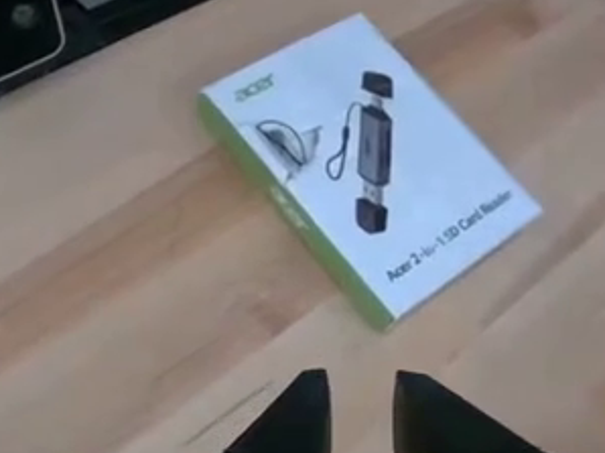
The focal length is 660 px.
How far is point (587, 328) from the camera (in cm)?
25.8
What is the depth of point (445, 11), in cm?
31.7
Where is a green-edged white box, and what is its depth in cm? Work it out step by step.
Pixel: (398, 196)
Opposite edges: (279, 53), (462, 273)
Size in pixels = sqrt((462 - 279)**2 + (273 - 53)**2) = 286 px
Real size ~ 11.4 cm
Distance = focal length * real size / size in pixels = 660 * 11.4 / 286 = 26.3 cm
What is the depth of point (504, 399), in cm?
23.9
